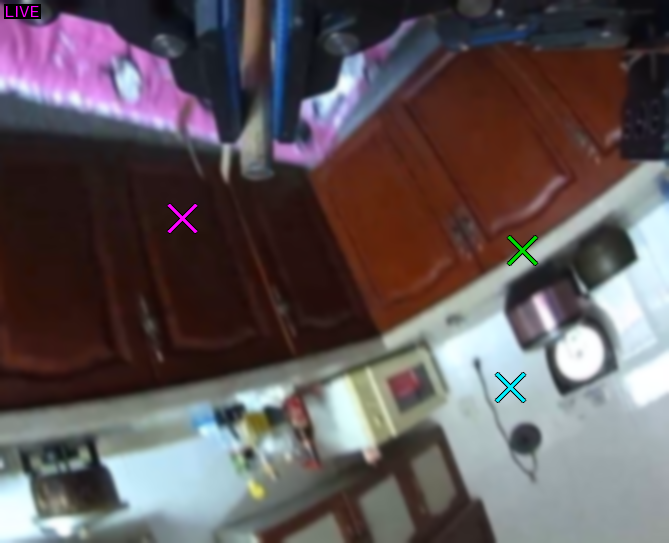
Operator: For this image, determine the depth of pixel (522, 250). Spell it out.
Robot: One hundred twelve centimetres.
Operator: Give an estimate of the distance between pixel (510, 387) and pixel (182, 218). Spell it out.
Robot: One hundred forty-three centimetres.
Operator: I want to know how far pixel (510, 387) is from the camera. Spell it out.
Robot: One hundred sixty-seven centimetres.
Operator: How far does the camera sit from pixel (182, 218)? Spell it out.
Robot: One hundred twelve centimetres.
